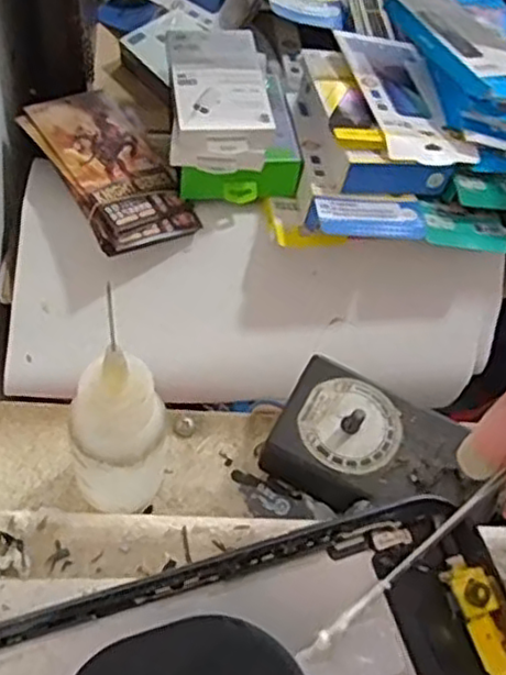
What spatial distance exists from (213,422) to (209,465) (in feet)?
0.066

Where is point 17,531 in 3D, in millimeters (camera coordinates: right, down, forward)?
(-71, 59, 214)

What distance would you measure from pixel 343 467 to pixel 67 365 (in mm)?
607

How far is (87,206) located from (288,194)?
0.790 ft

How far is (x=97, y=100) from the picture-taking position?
0.906 m

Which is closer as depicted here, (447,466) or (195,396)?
(447,466)

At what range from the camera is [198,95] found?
826 millimetres

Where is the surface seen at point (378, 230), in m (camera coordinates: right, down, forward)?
(0.135, -0.115, 0.824)

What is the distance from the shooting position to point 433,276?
917 mm

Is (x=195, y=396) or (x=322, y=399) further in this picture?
(x=195, y=396)

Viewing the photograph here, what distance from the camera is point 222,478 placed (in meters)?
0.312

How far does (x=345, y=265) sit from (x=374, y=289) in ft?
0.153

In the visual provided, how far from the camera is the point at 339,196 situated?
0.845 meters

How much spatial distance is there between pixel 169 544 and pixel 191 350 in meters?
0.643

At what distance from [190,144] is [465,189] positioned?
1.047 feet

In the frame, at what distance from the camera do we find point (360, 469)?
11.45 inches

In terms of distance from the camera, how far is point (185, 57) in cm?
87.1

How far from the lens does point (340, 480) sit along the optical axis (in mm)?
289

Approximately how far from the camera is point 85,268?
2.794 feet

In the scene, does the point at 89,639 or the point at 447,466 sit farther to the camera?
the point at 447,466

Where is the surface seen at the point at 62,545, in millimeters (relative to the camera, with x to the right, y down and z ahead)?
(-58, 63, 215)

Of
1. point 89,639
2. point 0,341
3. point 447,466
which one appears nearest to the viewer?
point 89,639

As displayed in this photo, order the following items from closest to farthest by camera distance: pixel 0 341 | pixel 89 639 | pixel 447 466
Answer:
pixel 89 639, pixel 447 466, pixel 0 341
